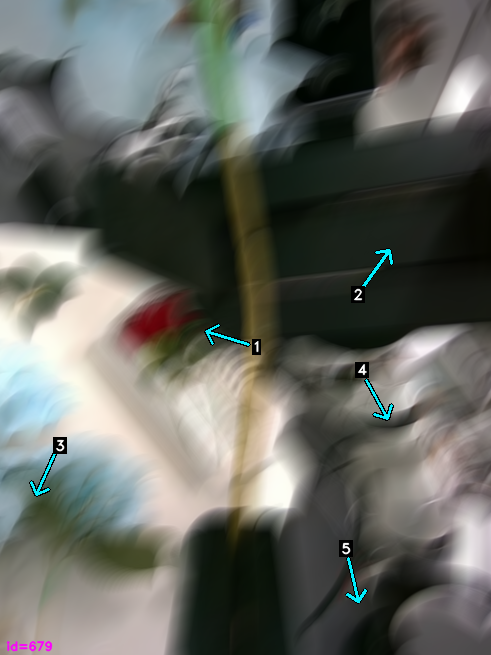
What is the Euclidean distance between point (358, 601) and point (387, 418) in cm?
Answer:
260.0 cm
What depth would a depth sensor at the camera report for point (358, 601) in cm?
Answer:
231.1 cm
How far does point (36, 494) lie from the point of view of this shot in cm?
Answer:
37.3 cm
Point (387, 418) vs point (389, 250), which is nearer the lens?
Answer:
Point (389, 250)
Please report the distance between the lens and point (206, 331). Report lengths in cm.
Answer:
14.4 cm
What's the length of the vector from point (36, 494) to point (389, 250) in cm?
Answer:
38.9 cm
